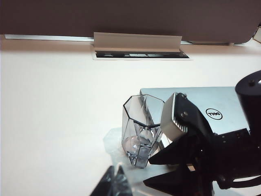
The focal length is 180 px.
State the lateral offset of the laptop at column 212, row 110 with respect to the gripper tips.
Options: right 20.1cm | left 20.1cm
-> right 20.1cm
State whether the cup at column 141, row 131 appears left or right of the gripper.
Options: left | right
-> right
Looking down the gripper's axis, how far ahead of the tips is the cup at column 141, row 131?
Options: 15.6cm | 3.6cm | 7.5cm
-> 15.6cm
How far forward, along the gripper's axis, is the laptop at column 212, row 110 from the tips of the jaws?
Options: 18.8cm | 32.7cm | 10.8cm | 56.8cm
-> 32.7cm
